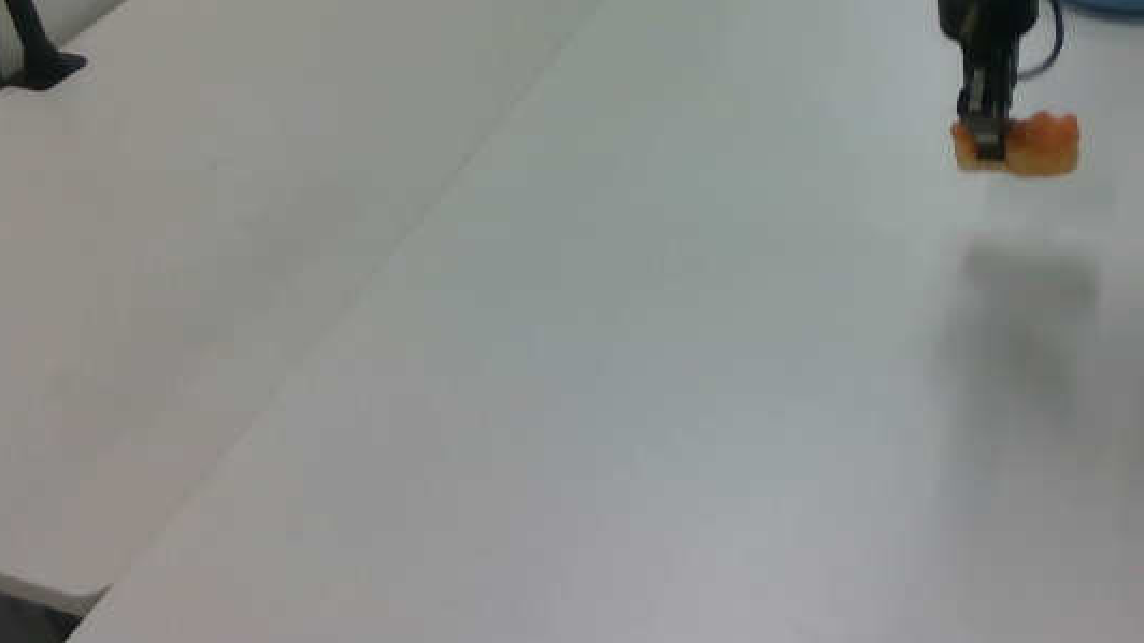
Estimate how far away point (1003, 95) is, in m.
1.043
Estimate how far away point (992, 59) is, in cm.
100.5
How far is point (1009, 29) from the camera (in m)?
0.990
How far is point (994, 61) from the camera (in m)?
1.008
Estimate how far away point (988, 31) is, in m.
0.991
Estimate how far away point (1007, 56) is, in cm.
102.2
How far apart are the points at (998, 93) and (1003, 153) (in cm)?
6.4
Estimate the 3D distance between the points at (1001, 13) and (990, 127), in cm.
10.5
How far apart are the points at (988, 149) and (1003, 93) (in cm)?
6.1
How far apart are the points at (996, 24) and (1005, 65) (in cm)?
4.9
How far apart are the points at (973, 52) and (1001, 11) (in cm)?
4.1
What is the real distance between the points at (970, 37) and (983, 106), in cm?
5.4
